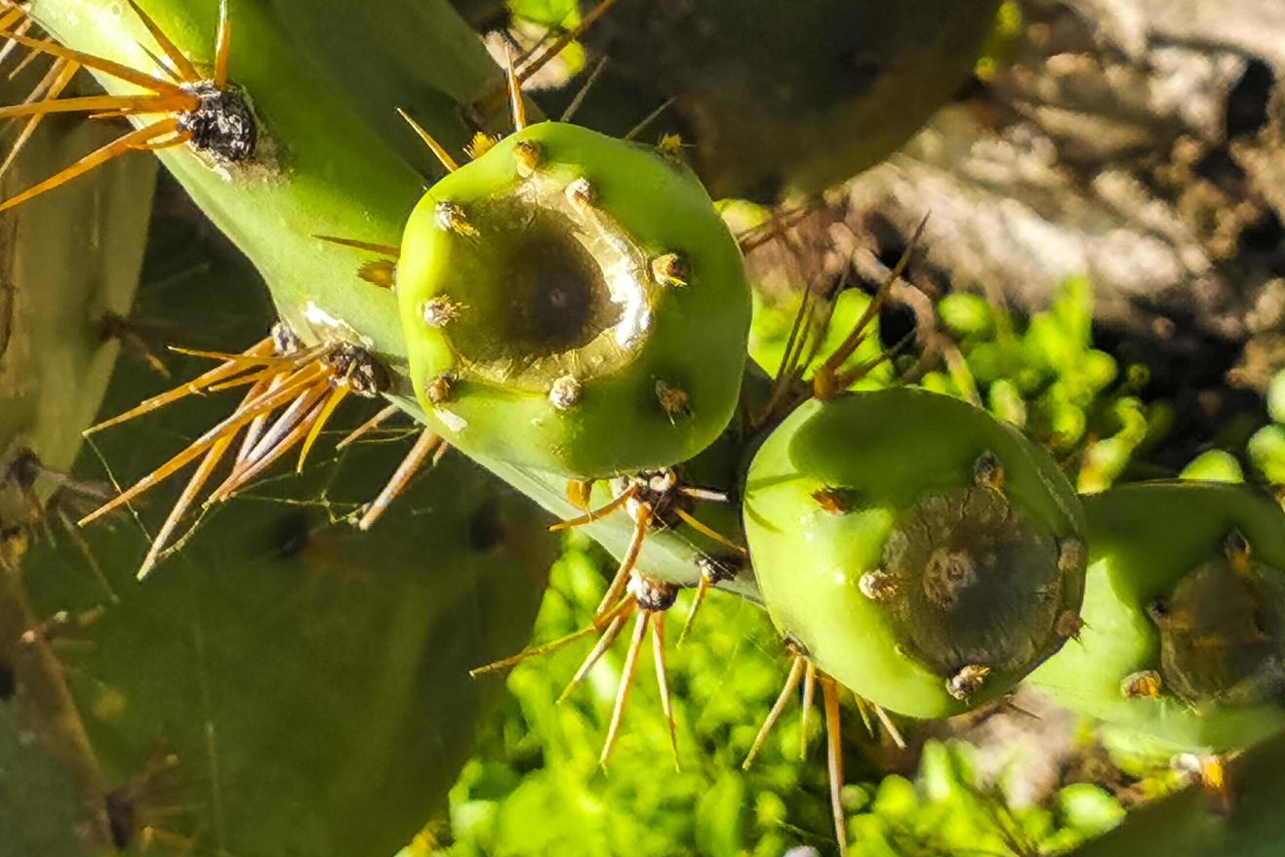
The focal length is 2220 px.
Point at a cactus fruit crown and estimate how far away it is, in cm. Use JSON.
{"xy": [573, 304], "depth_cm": 23.7}
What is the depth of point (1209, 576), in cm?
29.3
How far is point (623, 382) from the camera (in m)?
0.237
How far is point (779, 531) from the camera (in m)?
0.264
